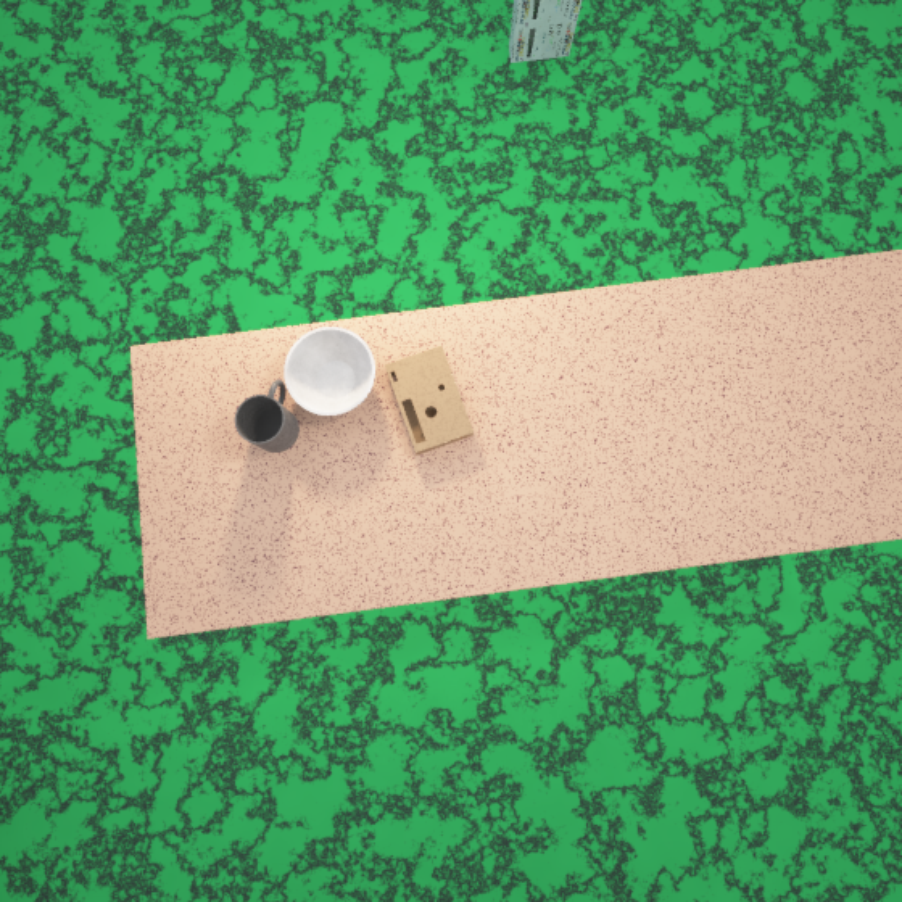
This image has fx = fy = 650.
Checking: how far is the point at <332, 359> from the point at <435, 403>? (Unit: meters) 0.20 m
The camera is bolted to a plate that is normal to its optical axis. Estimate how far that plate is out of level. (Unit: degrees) 8 degrees
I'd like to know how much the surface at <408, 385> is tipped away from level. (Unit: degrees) 0 degrees
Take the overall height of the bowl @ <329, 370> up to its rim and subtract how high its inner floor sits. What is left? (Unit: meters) 0.06 m
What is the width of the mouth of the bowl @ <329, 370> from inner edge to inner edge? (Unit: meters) 0.14 m
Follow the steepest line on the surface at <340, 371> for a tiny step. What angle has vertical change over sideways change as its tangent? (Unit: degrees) 1 degree
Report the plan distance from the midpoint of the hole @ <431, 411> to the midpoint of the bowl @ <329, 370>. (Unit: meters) 0.18 m
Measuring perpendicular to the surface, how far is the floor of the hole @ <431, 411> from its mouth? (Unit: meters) 0.03 m
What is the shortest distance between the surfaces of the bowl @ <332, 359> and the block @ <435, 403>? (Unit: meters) 0.02 m
